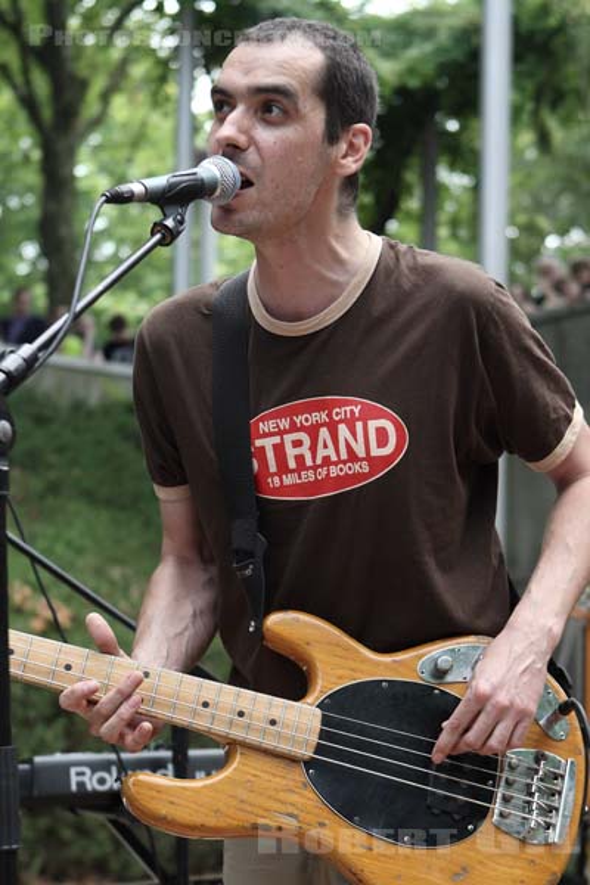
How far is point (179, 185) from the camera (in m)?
2.730
